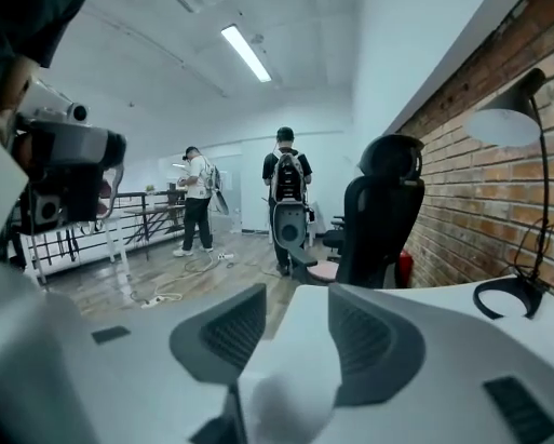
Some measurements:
At what distance from the camera does the surface at (334, 199) appear in m? Number only. -> 3.01
At what distance from the camera does the surface at (326, 77) appear in m? Number only. -> 2.38
At what distance from the camera does the surface at (194, 197) appear in m? Number only. -> 2.24
At what distance from the camera does the surface at (298, 131) appear in m? Number only. -> 3.01
At what distance from the camera does the surface at (308, 111) appear in m? Number only. -> 2.86
At what distance from the camera does the surface at (277, 80) appear in m? Number only. -> 2.61
Estimate how far from the lens the surface at (307, 319) is. Measure in m. Number only. -> 0.26
Estimate how far the surface at (308, 111) lies from the surface at (326, 77) in the physical scene. Measure in m. Number only. -> 0.82
